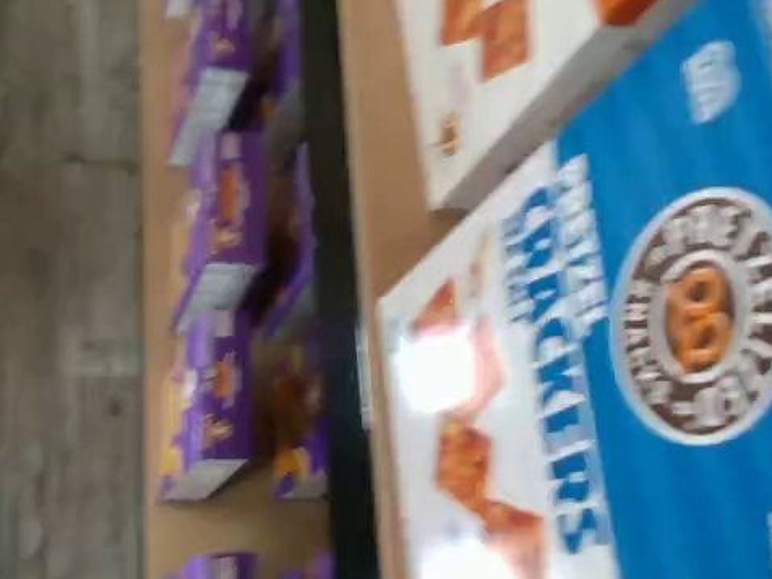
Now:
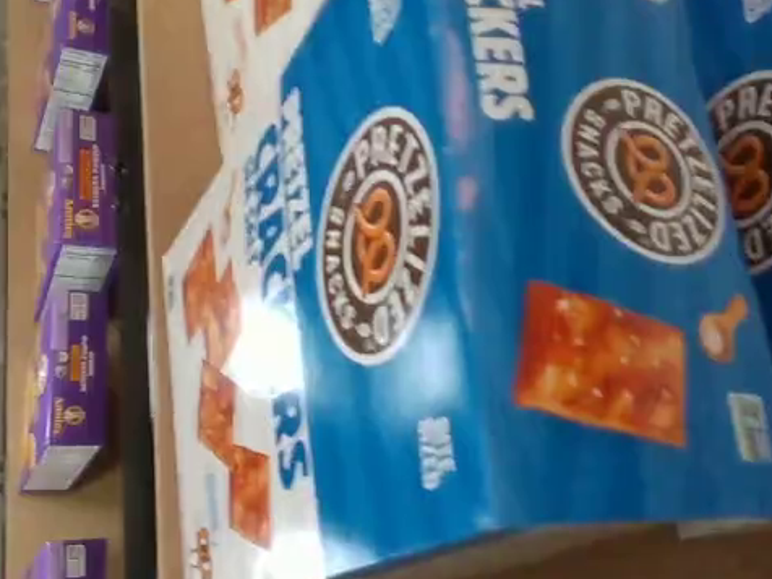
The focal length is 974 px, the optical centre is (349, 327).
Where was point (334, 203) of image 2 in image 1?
[638, 276]
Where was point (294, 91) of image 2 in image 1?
[579, 157]
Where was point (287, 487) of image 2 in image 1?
[573, 552]
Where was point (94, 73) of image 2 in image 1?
[233, 92]
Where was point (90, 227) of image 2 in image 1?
[233, 245]
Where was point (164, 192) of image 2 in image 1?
[376, 235]
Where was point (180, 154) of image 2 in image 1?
[389, 197]
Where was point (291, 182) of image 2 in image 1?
[574, 248]
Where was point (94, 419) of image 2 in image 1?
[241, 433]
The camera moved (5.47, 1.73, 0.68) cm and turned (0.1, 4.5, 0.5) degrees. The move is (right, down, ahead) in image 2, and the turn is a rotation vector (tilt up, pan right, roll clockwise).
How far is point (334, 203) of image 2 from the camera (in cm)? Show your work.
Match in image 1: (638, 276)
Lens distortion: small
With the camera's turn undone = (638, 276) rotated by (-0.1, -4.5, -0.5) degrees = (556, 277)
Disparity in x = 556 − 334 = 222 px
Pixels from centre = 556 − 349 = 207 px
Depth = (focal length × move right − pixels from centre × move ahead) / disparity = (974 × 5.47 − 207 × 0.68) / 222 = (5327.78 − 140.76) / 222 = 5187.02 / 222 = 23.4 cm
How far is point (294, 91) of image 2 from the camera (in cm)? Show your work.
Match in image 1: (579, 157)
Lens distortion: small
With the camera's turn undone = (579, 157) rotated by (-0.1, -4.5, -0.5) degrees = (498, 160)
Disparity in x = 498 − 294 = 204 px
Pixels from centre = 498 − 349 = 149 px
Depth = (focal length × move right − pixels from centre × move ahead) / disparity = (974 × 5.47 − 149 × 0.68) / 204 = (5327.78 − 101.32) / 204 = 5226.46 / 204 = 25.6 cm
